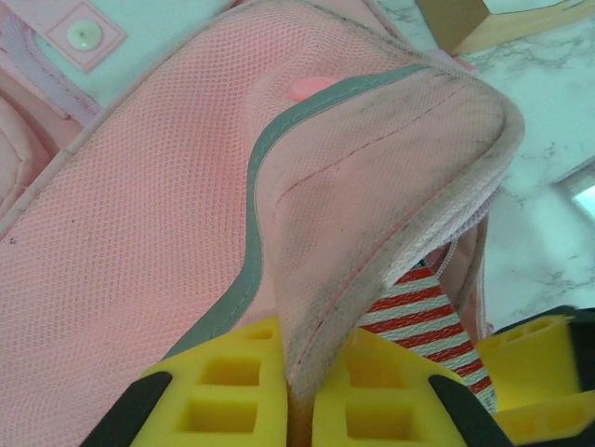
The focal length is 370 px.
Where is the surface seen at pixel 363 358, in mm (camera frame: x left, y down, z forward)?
(-13, 27, 71)

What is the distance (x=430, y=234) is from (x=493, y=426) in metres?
0.03

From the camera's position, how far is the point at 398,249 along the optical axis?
6.4 centimetres

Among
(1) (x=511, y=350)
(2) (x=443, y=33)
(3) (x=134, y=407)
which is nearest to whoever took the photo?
(3) (x=134, y=407)

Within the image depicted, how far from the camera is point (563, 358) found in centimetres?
15.6

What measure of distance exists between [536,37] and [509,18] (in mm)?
99

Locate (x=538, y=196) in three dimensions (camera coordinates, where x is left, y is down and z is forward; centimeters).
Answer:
(-22.4, -2.4, 33.3)

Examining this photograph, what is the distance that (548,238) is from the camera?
1.072ft

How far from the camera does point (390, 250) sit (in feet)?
0.21

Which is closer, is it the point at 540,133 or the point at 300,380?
the point at 300,380

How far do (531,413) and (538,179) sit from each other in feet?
0.95

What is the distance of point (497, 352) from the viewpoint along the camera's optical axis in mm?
169

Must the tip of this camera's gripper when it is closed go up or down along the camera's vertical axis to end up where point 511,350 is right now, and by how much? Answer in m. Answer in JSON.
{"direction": "down", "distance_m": 0.030}

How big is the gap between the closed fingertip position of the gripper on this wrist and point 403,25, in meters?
0.33

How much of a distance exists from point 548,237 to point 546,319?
199 millimetres

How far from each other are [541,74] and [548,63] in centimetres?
1.6

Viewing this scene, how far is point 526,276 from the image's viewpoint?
1.028 ft

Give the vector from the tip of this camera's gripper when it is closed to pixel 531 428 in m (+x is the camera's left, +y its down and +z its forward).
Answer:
(-0.069, 0.032, 0.011)

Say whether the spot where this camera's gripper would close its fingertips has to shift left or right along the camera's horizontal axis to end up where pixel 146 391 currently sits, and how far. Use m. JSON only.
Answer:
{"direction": "left", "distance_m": 0.025}

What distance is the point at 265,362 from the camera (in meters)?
0.07

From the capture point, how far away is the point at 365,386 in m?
0.07

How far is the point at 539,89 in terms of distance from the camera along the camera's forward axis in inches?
14.05

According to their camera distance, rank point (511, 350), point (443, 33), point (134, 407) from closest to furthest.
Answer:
point (134, 407), point (511, 350), point (443, 33)

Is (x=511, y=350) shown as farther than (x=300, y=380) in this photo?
Yes

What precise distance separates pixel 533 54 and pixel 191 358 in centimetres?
43.7

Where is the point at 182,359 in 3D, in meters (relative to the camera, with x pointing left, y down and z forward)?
(0.021, 0.026, 0.068)

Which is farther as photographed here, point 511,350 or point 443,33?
point 443,33
